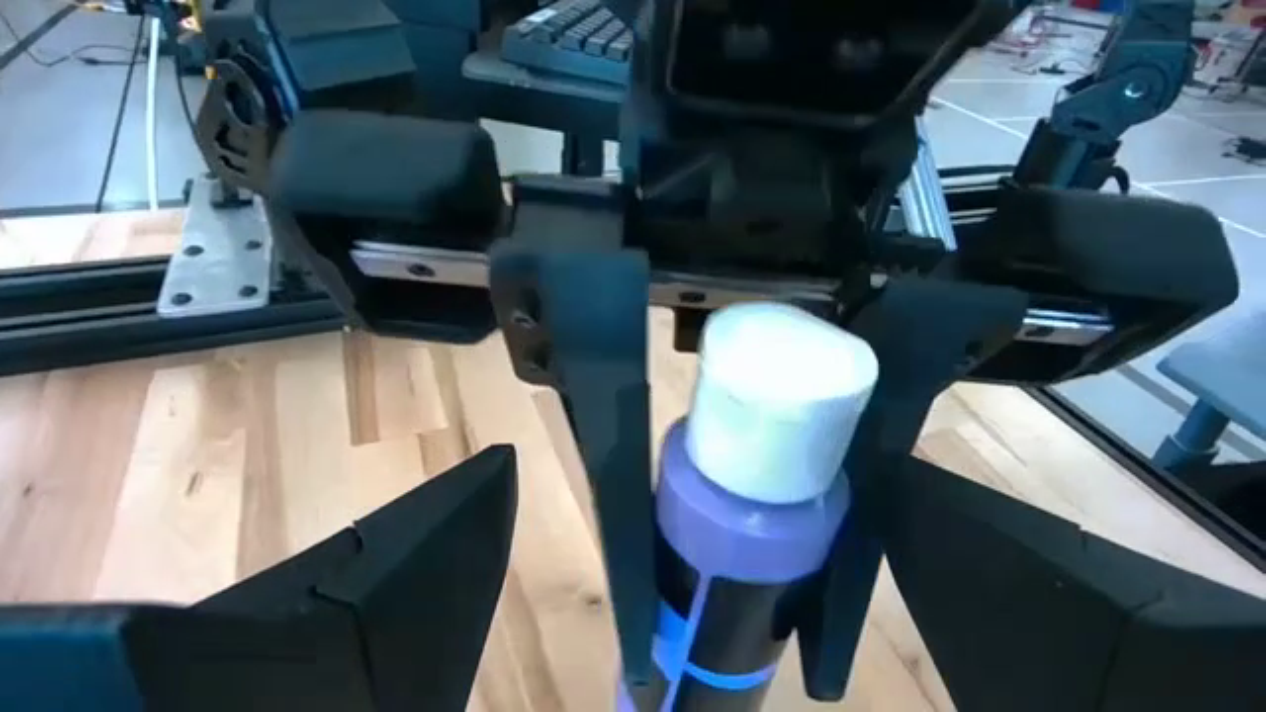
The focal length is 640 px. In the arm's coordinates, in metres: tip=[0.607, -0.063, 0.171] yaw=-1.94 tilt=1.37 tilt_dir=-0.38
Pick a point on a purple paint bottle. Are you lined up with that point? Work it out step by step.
Purple paint bottle: at (736, 519)
Where the gripper would land if it went straight down: (697, 473)
Offset right in the image ~ 0.005 m
Offset up in the image ~ -0.012 m
Image right, in the arm's axes = (cos(yaw), sin(yaw)) = (cos(-1.94), sin(-1.94)) = (-0.361, -0.933)
Image up, in the arm's axes = (-sin(yaw), cos(yaw)) = (0.933, -0.361)
Move = offset right * image right + offset up * image up = 0.005 * (-0.361, -0.933) + (-0.012) * (0.933, -0.361) = (-0.013, 0.000) m
New position = tip + move = (0.607, -0.063) + (-0.013, 0.000) = (0.594, -0.063) m
Distance to move = sqrt((-0.013)**2 + 0.000**2) = 0.013 m
Lined up (within 0.02 m)? 0.013 < 0.02, so yes
